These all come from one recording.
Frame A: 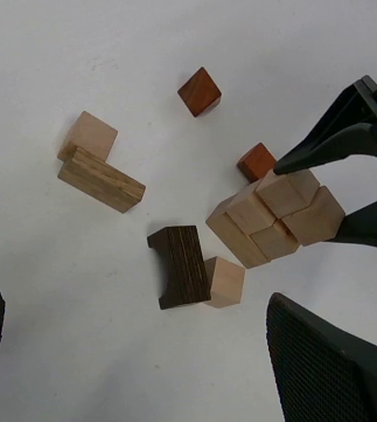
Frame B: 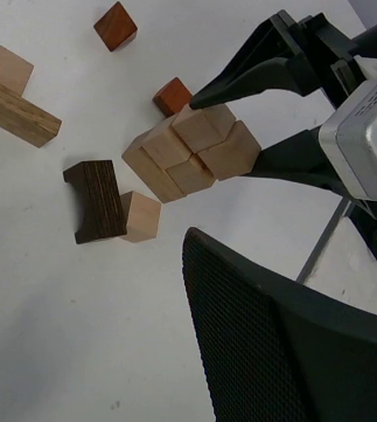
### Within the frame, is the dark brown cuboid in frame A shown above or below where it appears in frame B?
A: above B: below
B

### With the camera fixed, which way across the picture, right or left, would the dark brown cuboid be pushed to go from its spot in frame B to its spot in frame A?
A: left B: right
B

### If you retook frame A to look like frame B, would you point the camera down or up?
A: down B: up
A

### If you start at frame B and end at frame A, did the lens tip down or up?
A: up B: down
A

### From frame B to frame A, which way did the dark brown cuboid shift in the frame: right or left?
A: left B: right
B

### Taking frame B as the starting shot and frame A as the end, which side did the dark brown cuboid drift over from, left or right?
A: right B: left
B

